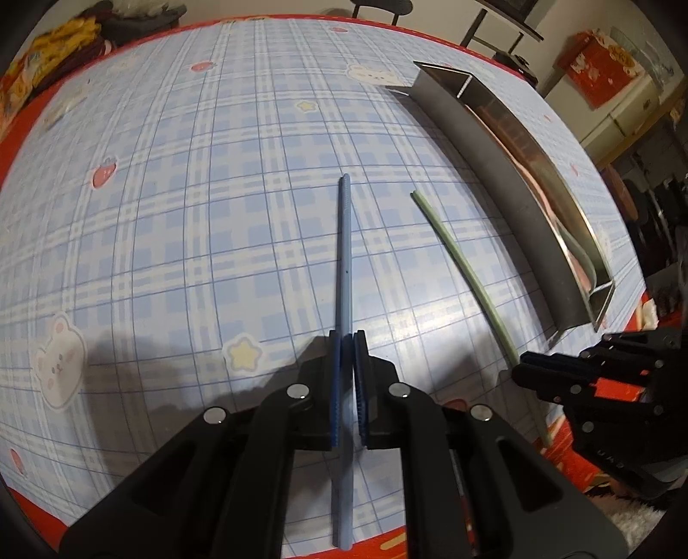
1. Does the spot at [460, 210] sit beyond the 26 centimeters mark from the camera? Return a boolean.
false
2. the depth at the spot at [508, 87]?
35.2 centimeters
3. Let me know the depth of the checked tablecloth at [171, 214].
13.2 centimeters
